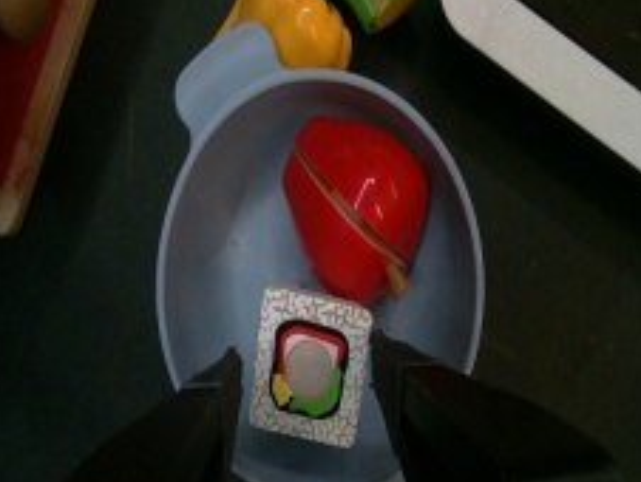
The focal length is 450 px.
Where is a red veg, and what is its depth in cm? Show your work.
Position in the image: (358, 202)
Edge pixels: (284, 187), (422, 232)
Size in the image = √((422 - 284)² + (232 - 187)²) = 145 px
Real size ≈ 5.7 cm
Depth = focal length × real size / size in the image = 450 × 5.7 / 145 = 17.7 cm
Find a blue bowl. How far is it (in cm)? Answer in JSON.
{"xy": [219, 270], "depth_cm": 21.1}
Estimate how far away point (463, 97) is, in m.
0.218
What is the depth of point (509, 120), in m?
0.217
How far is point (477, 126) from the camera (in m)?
0.218
